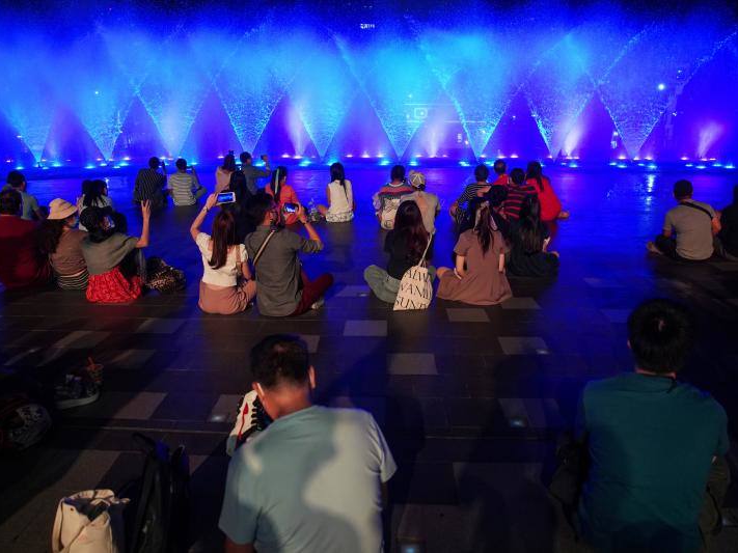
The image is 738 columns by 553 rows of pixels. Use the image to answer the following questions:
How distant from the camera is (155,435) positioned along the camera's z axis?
357 cm

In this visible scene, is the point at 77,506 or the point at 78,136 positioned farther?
the point at 78,136

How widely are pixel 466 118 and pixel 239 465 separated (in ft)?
117

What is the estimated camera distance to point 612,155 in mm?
32298

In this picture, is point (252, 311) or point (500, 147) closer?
point (252, 311)

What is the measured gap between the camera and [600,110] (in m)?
33.2

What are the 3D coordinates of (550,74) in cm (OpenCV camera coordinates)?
(1053, -1175, 2828)

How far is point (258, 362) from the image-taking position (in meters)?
1.97

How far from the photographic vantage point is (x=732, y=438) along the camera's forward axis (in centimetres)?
347

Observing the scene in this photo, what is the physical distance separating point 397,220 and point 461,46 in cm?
2686

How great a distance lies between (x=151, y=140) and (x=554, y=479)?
37092mm

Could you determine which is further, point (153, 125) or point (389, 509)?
point (153, 125)

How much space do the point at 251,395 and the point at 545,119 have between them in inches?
1233

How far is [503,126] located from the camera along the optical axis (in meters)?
40.4

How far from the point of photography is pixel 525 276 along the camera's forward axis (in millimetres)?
7226

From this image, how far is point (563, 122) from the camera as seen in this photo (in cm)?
2973

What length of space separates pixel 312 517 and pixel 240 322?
4.14 m

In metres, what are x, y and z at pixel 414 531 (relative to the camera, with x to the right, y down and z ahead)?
(0.25, 1.42, 2.71)

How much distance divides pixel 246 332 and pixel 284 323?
473mm

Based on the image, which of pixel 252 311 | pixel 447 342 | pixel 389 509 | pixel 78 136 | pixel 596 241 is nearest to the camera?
pixel 389 509

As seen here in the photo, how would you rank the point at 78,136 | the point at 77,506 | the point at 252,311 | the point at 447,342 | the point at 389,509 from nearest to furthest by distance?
the point at 77,506 → the point at 389,509 → the point at 447,342 → the point at 252,311 → the point at 78,136

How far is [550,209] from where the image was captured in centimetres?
1064

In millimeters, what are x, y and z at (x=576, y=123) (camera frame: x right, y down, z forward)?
(13586, -9998, 31959)
